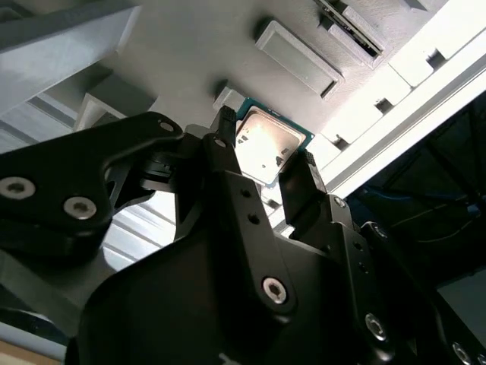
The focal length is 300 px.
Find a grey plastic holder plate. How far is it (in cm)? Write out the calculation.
Pixel: (277, 42)
Opposite edges: (263, 31), (336, 88)
Size in the image = √((336 - 263)² + (88 - 31)²) = 93 px
Physical size ≈ 5.6 cm
Depth = focal length · physical size / size in the image = 300 · 5.6 / 93 = 18.1 cm
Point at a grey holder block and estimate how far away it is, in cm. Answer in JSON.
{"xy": [44, 49], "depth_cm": 11.0}
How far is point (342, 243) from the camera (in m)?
0.10
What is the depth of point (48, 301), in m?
0.06
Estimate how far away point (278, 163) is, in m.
0.15
